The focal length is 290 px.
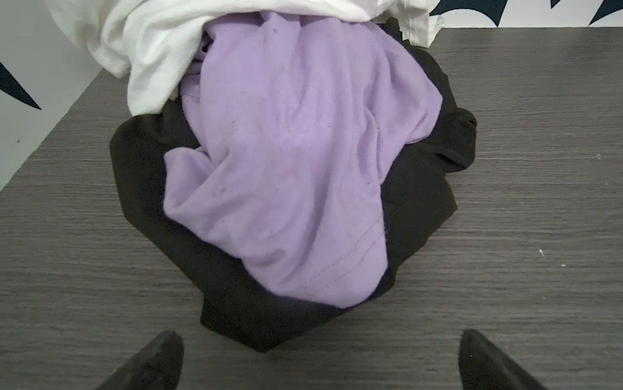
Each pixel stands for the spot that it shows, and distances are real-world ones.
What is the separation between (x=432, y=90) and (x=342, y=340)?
0.592ft

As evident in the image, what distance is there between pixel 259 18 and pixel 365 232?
154 mm

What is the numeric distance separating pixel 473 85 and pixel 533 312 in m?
0.214

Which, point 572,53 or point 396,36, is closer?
point 396,36

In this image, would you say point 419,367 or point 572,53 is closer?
point 419,367

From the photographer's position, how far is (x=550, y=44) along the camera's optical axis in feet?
1.080

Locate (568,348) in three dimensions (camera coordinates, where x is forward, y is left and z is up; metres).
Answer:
(0.149, -0.134, -0.074)

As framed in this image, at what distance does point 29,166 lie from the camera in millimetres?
244

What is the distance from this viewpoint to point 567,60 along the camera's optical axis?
1.007ft

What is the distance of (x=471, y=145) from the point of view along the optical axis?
20.8 centimetres

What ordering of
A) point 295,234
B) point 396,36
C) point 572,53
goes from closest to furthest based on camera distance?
1. point 295,234
2. point 396,36
3. point 572,53

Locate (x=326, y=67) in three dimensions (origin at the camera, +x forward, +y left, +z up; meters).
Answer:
(0.185, -0.010, 0.078)

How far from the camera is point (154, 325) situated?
16.6cm

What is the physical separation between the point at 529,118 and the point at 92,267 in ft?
1.189

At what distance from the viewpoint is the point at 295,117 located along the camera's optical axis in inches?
6.65

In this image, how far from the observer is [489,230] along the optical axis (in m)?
0.190

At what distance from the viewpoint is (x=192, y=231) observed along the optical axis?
0.155m

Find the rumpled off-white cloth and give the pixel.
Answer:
(185, 7)
